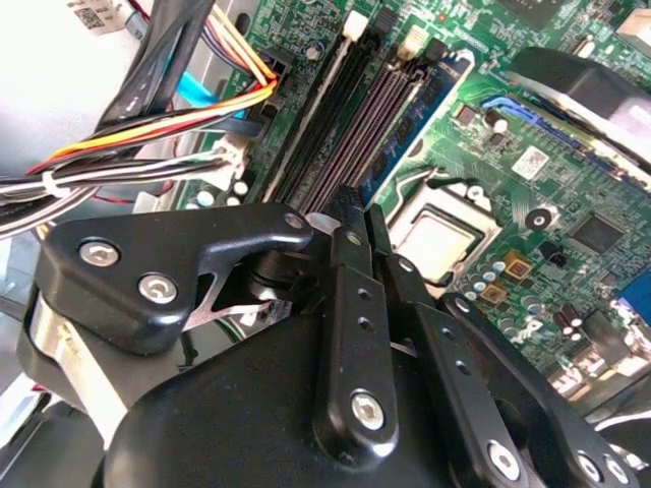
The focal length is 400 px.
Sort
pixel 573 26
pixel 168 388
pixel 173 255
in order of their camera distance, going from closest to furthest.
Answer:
1. pixel 168 388
2. pixel 173 255
3. pixel 573 26

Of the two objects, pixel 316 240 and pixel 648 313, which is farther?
pixel 648 313

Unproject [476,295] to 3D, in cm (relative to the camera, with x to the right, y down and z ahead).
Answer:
(8.1, 2.9, 21.3)

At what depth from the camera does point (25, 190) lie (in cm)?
13.2

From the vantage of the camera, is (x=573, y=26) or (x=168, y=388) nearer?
(x=168, y=388)

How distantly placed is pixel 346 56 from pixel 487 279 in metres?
0.128

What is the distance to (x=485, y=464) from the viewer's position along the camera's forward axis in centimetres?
6.3

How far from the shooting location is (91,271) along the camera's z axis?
69 millimetres

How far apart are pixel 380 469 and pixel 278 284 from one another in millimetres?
61

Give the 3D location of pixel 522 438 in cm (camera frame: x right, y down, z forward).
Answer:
(4.6, 4.6, 9.2)

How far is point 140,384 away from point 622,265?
23.0 cm

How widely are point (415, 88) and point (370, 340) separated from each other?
0.115 meters

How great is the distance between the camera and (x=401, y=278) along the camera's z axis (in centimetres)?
12.1

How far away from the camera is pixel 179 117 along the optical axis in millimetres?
128

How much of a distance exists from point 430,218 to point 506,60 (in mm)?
72

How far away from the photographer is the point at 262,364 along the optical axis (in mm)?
73

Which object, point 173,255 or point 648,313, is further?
point 648,313

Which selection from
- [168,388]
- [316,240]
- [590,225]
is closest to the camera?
[168,388]

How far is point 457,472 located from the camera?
67 millimetres

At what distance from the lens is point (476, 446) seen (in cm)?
6.6

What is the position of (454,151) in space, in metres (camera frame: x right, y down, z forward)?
(0.058, -0.039, 0.178)

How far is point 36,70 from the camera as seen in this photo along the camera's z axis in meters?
0.182
